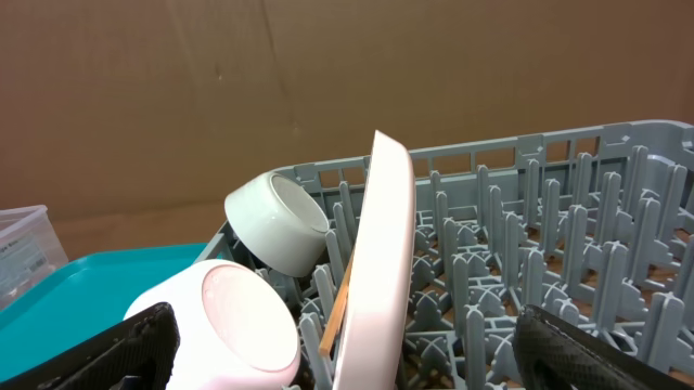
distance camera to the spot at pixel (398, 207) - 0.146 m
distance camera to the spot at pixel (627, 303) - 0.273 m
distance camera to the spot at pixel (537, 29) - 0.503 m
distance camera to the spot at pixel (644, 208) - 0.285 m
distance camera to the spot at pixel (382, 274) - 0.129 m
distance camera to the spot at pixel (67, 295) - 0.477 m
